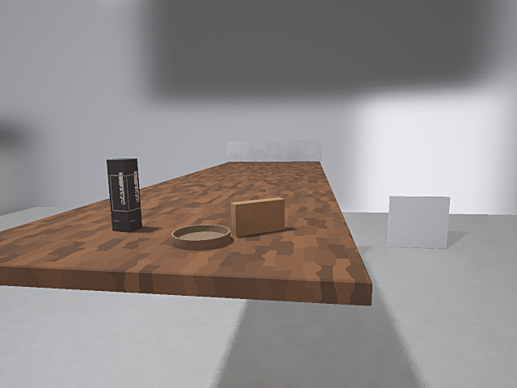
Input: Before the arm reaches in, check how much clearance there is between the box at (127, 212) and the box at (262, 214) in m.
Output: Approx. 0.177 metres
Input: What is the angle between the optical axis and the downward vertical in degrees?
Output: Approx. 81 deg
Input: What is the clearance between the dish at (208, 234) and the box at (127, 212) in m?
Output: Approx. 0.100 metres
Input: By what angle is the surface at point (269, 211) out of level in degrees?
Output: Approx. 90 deg
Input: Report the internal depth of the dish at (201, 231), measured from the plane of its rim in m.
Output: Approx. 0.012 metres
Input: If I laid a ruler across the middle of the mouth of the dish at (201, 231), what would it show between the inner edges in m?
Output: Approx. 0.086 metres
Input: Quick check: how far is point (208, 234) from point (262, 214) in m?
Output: Approx. 0.096 metres
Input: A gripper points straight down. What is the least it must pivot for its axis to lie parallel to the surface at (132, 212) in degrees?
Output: Approx. 0 deg
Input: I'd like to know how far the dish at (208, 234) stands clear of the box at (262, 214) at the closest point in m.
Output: Approx. 0.010 metres
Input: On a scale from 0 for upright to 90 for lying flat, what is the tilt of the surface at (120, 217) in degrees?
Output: Approx. 0 deg
